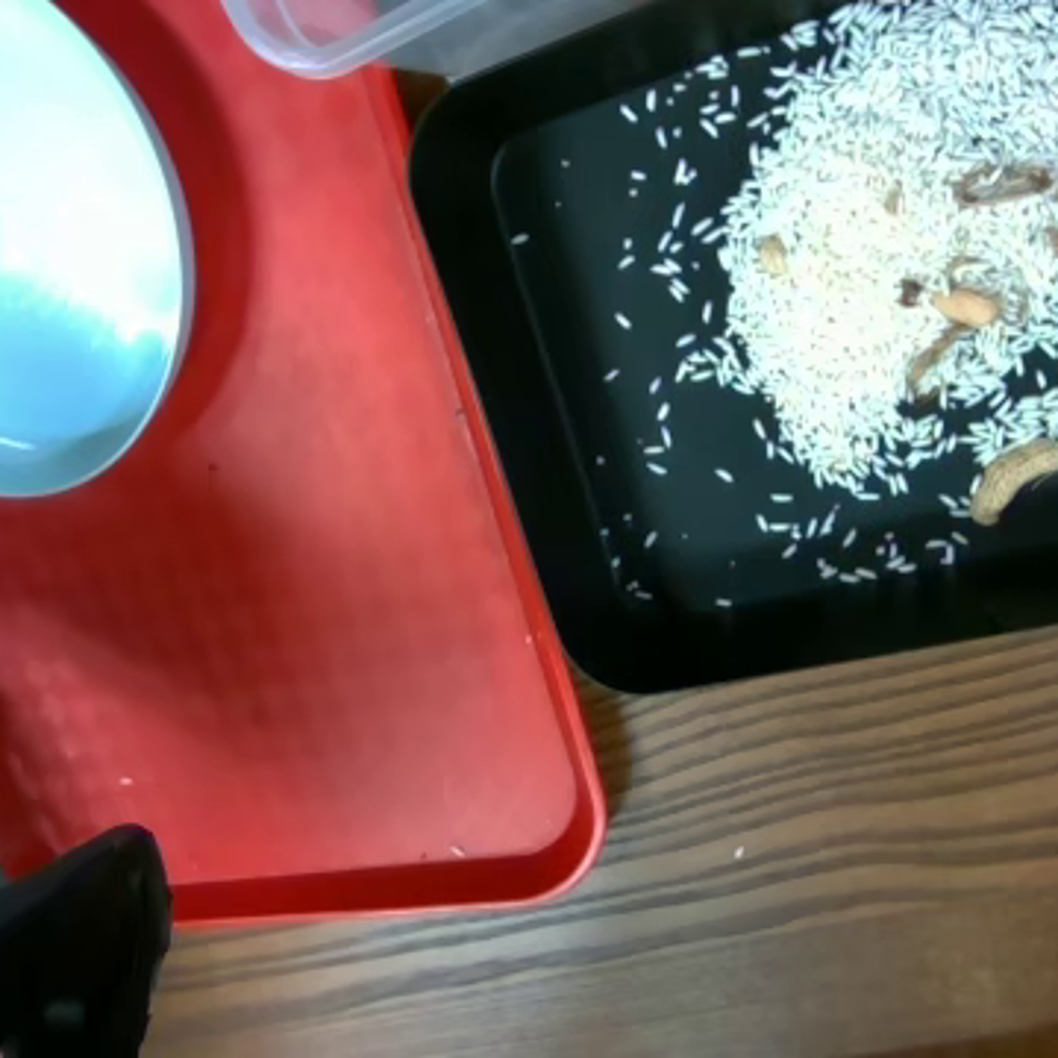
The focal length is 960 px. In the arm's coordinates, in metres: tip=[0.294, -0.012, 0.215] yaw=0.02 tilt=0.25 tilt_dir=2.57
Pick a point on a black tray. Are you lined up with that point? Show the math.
Black tray: at (530, 148)
Spot straight below the gripper: (774, 442)
Offset right in the picture ≈ -0.078 m
Offset up in the picture ≈ 0.089 m
Picture right, in the arm's axes = (cos(yaw), sin(yaw)) = (cos(0.02), sin(0.02)) = (1.000, 0.020)
Picture up, in the arm's axes = (-sin(yaw), cos(yaw)) = (-0.020, 1.000)
Move = offset right × picture right + offset up × picture up = -0.078 × (1.000, 0.020) + 0.089 × (-0.020, 1.000) = (-0.080, 0.087) m
Goal = tip + move = (0.294, -0.012) + (-0.080, 0.087) = (0.214, 0.075) m
Length of the move = √((-0.080)² + 0.087²) = 0.118 m
Lined up (within 0.02 m)? 0.118 ≥ 0.02, so no
